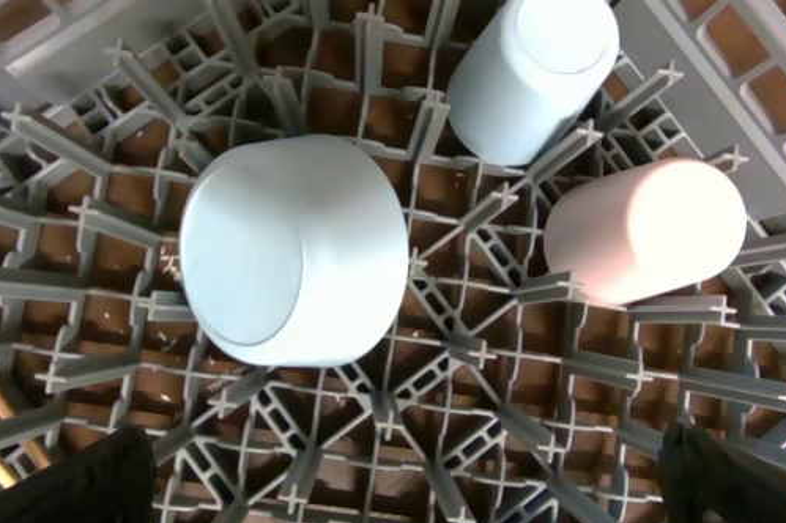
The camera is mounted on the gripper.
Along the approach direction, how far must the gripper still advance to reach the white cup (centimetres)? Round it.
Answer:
14
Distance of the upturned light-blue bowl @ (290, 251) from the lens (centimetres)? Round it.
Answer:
21
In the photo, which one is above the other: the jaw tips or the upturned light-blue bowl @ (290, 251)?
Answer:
the upturned light-blue bowl @ (290, 251)
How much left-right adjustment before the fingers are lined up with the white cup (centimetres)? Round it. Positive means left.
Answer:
-11
